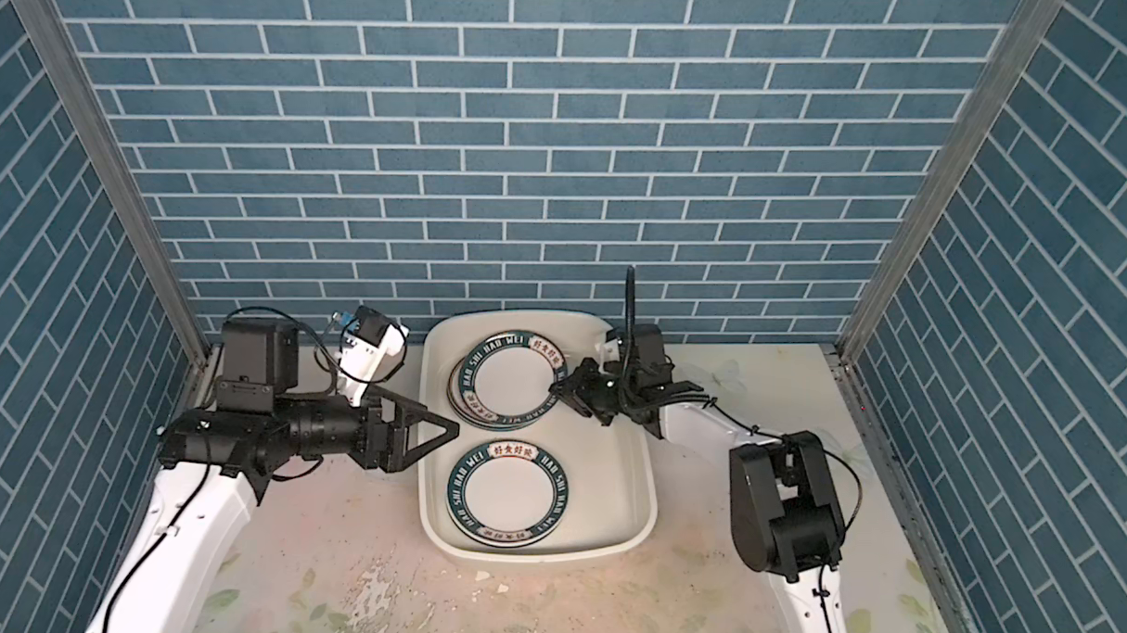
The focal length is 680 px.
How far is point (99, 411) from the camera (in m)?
0.971
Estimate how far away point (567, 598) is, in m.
0.935
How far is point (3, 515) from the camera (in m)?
0.775
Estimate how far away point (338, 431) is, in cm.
63.8
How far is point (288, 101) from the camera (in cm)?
92.3
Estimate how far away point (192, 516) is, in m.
0.487
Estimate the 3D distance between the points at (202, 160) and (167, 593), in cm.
75.4
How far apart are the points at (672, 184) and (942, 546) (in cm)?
68.2
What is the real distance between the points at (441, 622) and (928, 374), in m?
0.826
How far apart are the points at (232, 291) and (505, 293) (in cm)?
47.0
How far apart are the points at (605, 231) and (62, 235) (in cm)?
76.3
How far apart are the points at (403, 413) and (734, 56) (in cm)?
65.0
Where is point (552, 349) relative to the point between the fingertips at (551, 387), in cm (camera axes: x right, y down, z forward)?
0.4, -6.4, 2.6
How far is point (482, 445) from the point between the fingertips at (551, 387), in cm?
14.9
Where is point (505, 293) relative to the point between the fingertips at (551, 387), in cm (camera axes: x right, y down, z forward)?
-7.5, -16.5, 6.8
